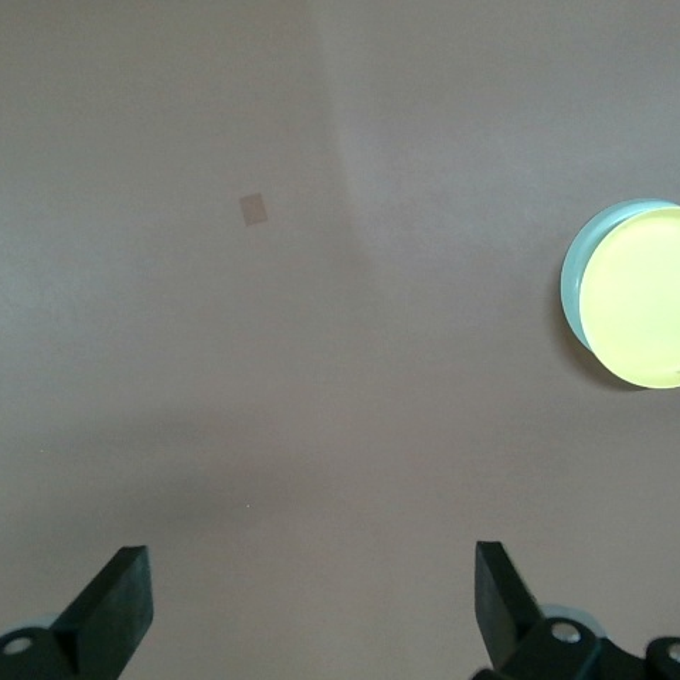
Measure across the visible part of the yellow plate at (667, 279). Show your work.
Real size: about 18.6 cm
Edges: (667, 208), (667, 387)
Apparent size = 387 - 208 = 179 px
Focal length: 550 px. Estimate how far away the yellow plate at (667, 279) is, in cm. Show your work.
Depth = focal length * real size / apparent size = 550 * 18.6 / 179 = 57.2 cm
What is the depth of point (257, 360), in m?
0.585
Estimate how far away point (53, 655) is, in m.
0.101
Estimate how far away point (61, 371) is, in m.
0.580
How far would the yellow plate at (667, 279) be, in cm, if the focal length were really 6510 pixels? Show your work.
Depth = focal length * real size / apparent size = 6510 * 18.6 / 179 = 676.5 cm
